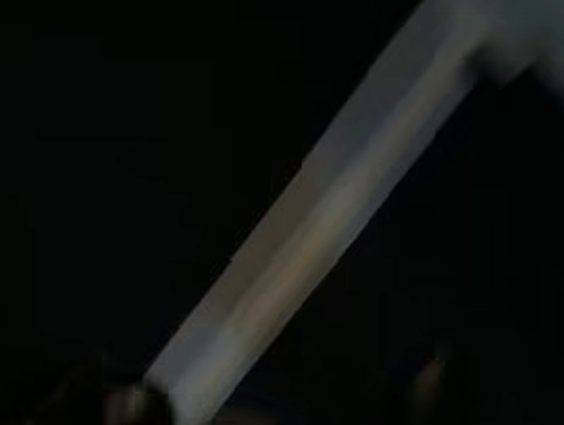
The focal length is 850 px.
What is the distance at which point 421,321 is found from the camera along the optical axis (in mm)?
664

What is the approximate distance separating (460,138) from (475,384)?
19.7cm

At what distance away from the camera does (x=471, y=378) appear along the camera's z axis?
26.43 inches

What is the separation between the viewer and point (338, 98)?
26.73 inches

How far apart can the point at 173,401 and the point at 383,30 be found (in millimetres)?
333

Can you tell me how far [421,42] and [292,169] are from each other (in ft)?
0.464

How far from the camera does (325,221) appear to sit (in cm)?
65.9

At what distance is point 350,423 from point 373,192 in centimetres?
18.1

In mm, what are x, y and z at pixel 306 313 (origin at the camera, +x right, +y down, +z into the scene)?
(19, 78, 651)

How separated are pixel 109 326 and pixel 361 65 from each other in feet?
0.924

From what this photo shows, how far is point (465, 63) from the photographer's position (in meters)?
0.677

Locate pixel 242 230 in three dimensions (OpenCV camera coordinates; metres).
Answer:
(-0.030, 0.014, 0.660)

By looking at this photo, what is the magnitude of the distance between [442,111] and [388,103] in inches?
1.71

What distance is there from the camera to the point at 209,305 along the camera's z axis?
647mm

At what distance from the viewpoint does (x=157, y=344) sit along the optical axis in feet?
2.115

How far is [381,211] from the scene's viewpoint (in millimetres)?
661

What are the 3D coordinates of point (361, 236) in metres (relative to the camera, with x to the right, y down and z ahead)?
(0.061, 0.019, 0.658)

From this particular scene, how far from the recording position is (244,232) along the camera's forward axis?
660 millimetres
